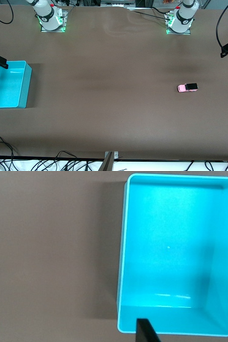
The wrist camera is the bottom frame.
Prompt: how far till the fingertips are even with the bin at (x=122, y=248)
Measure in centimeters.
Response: About 31 cm, forward only.

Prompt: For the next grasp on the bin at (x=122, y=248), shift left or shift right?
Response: I'd say right.

